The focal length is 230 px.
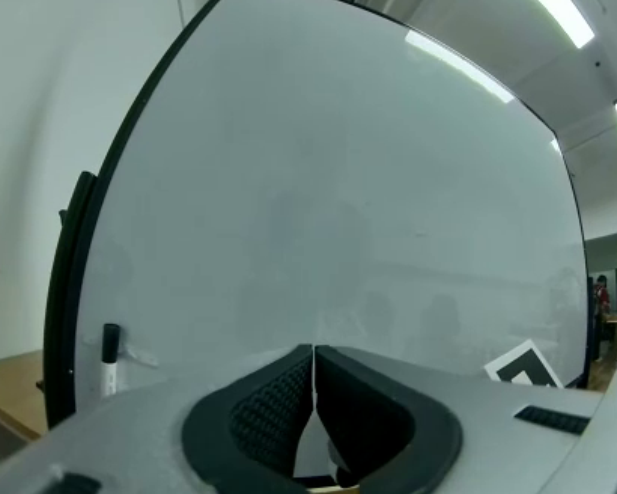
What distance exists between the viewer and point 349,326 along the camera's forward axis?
25.6 cm

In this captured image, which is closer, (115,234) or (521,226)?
(115,234)

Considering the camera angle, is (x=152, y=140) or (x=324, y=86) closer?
(x=152, y=140)

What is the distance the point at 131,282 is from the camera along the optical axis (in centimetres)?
20.7

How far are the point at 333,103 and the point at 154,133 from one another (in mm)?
254

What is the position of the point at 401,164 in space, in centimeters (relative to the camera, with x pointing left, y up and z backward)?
(-13.9, 12.3, -31.4)

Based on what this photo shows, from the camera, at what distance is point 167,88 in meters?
0.25

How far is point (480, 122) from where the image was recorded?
0.40 m

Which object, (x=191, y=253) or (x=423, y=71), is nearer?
(x=191, y=253)

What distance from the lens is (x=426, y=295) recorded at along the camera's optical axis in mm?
287

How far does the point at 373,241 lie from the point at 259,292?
5.99 inches

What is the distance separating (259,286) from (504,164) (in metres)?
0.57

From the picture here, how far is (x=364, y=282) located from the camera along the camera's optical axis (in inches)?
10.58

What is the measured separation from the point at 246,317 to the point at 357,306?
12.7 cm

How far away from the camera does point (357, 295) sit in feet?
0.86

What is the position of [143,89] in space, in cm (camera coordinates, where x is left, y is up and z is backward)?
(23.4, 21.9, -23.8)

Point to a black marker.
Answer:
(110,359)

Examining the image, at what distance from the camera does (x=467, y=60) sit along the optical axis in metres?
0.46
